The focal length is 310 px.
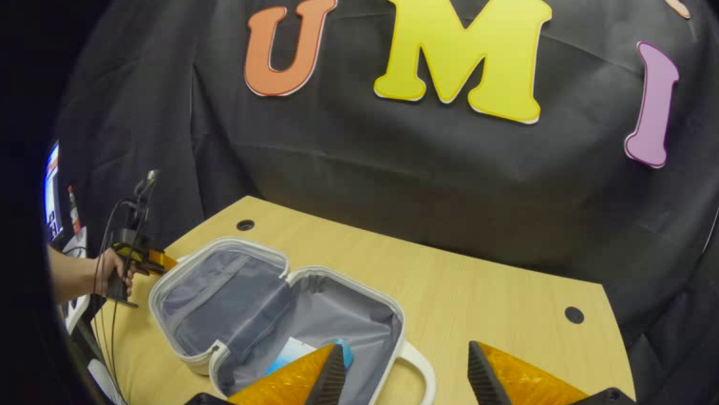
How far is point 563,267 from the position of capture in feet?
2.205

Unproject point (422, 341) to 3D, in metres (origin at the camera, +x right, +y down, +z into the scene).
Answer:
(0.099, 0.256, 0.455)

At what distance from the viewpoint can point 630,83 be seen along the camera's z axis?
1.471 ft

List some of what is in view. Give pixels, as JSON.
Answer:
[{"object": "wooden table", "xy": [480, 296]}, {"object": "small white suitcase", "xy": [353, 323]}]

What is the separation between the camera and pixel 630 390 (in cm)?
28.0

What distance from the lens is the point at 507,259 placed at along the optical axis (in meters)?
0.732

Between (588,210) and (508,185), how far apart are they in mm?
214

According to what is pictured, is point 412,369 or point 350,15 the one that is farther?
point 350,15

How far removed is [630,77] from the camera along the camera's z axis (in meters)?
0.444

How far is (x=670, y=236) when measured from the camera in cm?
50.2

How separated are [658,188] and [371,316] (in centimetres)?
73.5

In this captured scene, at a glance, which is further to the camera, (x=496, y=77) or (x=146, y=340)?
(x=496, y=77)

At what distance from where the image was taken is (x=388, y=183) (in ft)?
2.531

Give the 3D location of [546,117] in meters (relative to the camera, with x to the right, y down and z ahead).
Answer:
(0.392, -0.224, 0.568)

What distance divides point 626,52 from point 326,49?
2.303 ft

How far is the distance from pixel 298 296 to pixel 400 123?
480 mm

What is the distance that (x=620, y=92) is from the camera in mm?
469
